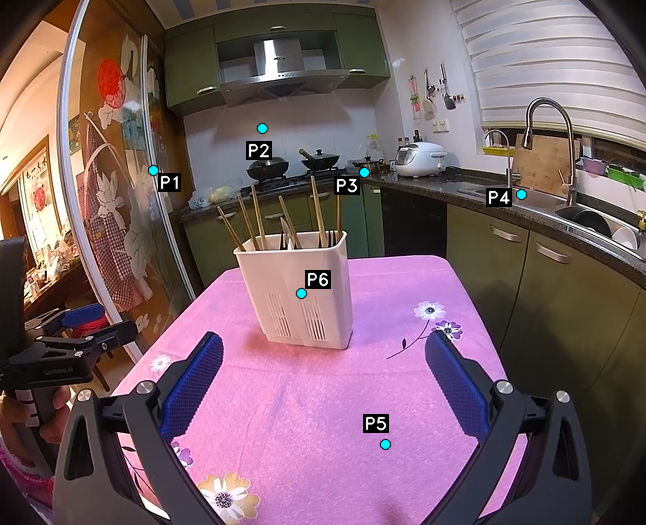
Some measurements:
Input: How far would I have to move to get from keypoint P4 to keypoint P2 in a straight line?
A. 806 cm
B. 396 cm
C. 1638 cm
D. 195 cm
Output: D
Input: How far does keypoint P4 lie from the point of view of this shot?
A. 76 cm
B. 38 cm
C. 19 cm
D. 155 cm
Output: A
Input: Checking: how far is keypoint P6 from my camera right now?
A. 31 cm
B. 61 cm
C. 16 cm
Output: A
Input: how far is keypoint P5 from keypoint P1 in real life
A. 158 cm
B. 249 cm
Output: A
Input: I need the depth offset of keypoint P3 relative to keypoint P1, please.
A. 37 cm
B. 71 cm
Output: B
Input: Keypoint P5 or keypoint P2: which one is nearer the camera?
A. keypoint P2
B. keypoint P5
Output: B
